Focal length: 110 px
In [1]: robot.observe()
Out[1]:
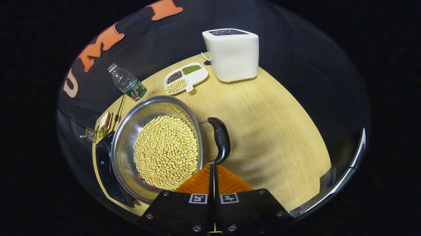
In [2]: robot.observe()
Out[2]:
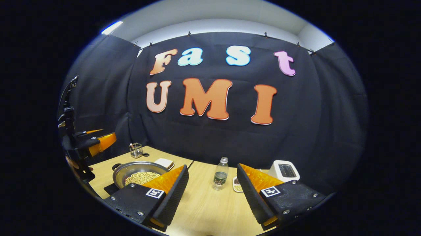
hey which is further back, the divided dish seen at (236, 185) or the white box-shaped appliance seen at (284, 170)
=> I think the divided dish.
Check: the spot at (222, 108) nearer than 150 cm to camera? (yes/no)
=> Yes.
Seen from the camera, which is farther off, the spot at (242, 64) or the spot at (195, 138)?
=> the spot at (195, 138)
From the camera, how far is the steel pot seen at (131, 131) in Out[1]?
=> Maybe 24.6 cm.
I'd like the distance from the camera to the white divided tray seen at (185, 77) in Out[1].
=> Estimated at 31.9 cm.
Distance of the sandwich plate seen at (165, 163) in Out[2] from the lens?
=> Its depth is about 53.7 cm.
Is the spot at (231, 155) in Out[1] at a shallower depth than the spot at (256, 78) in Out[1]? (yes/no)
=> Yes.
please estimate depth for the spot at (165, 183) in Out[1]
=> 16.7 cm, roughly.
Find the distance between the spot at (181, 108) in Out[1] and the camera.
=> Maybe 20.2 cm.
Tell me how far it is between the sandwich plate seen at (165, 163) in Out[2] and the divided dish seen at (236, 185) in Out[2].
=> roughly 42.2 cm
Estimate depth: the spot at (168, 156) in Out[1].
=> 20.0 cm or so.
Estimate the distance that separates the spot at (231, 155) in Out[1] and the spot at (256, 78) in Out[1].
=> Just about 25.1 cm.
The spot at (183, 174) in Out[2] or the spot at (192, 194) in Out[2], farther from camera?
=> The spot at (192, 194) in Out[2] is deeper.
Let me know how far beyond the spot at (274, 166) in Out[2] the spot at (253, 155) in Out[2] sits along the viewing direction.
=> About 23.9 cm further away.
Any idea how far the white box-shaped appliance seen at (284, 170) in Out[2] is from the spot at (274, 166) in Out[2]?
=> Roughly 6.9 cm.
